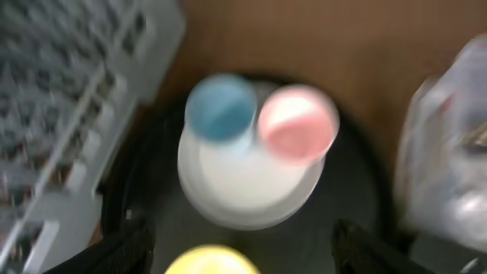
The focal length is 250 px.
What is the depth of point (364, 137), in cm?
30.8
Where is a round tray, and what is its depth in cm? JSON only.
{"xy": [288, 247], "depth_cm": 29.6}
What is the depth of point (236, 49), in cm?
40.0
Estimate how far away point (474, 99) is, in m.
0.311
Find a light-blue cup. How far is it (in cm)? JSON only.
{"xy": [222, 100], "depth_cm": 29.3}
